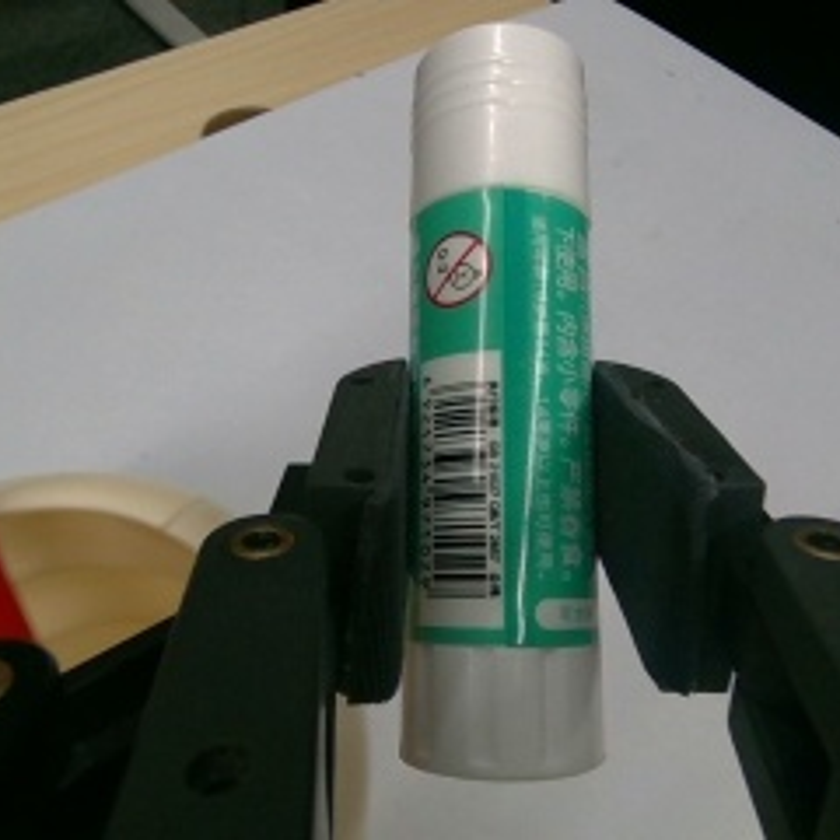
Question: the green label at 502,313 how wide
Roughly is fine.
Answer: 0.02 meters

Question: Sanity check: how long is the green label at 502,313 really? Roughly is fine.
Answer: 0.05 meters

